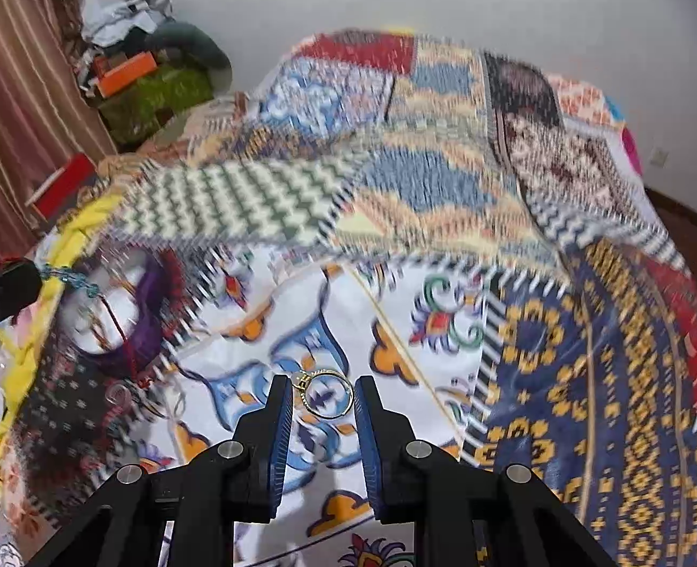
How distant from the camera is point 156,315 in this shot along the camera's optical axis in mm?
213

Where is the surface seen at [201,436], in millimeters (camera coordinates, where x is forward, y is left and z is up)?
(165, 85, -89)

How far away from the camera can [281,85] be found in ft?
1.622

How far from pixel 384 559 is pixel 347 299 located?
0.477ft

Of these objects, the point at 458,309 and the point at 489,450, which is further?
the point at 458,309

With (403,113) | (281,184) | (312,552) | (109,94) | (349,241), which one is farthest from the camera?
(109,94)

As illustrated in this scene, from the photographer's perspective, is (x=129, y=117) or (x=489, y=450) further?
(x=129, y=117)

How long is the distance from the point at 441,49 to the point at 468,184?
482 mm

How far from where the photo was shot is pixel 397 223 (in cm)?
23.0

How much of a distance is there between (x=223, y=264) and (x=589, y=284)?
0.867ft

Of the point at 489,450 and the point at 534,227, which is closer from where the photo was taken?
the point at 489,450

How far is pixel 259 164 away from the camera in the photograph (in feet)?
1.040

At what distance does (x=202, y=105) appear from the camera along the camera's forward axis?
91.9 cm

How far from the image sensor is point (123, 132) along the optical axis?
1277 millimetres

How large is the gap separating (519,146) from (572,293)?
0.361 m

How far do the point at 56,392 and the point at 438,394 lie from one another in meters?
0.291

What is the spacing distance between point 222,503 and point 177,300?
0.209 meters

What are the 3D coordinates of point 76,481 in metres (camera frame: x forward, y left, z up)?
(0.134, 0.179, -0.130)

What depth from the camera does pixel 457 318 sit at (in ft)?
0.600

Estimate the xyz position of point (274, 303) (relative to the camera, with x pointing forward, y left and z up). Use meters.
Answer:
(0.203, 0.046, -0.013)

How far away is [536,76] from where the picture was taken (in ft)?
1.614

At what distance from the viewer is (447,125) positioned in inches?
17.06

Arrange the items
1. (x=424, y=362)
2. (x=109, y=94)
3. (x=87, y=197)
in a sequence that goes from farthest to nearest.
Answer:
(x=109, y=94)
(x=87, y=197)
(x=424, y=362)
